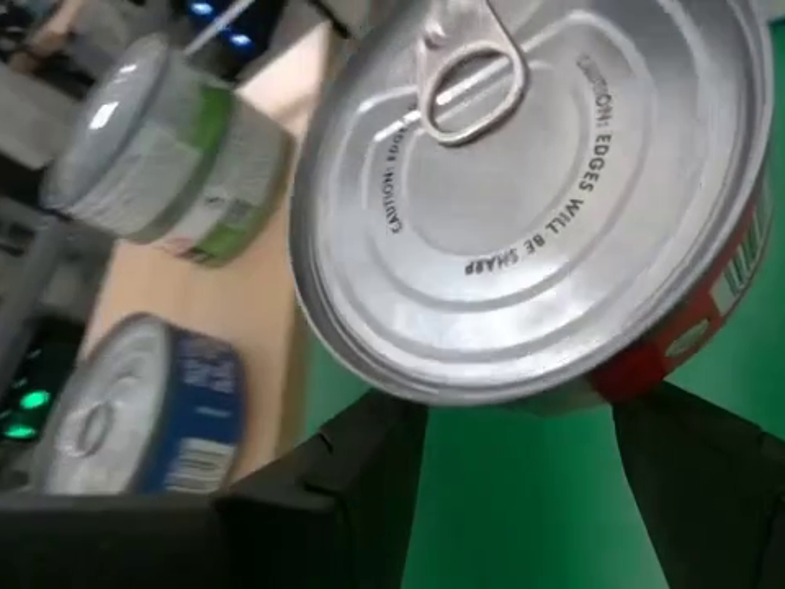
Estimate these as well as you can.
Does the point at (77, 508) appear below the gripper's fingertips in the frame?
yes

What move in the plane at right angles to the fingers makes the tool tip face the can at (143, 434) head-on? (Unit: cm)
left: 11.1 cm, then down: 3.9 cm

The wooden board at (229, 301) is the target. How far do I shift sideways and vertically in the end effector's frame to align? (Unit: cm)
left: 11.8 cm, then down: 2.6 cm

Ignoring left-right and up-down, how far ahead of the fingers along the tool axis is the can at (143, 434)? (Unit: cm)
4.1 cm

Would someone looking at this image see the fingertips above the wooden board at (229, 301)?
no

